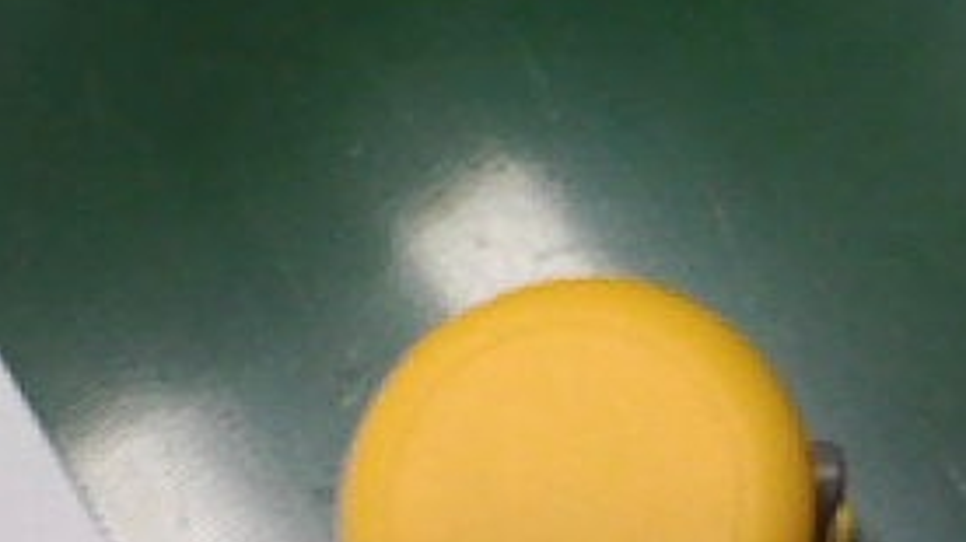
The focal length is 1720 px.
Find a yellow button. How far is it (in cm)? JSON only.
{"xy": [579, 491], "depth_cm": 12.8}
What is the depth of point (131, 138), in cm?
23.8
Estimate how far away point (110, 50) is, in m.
0.242
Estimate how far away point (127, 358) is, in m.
0.228
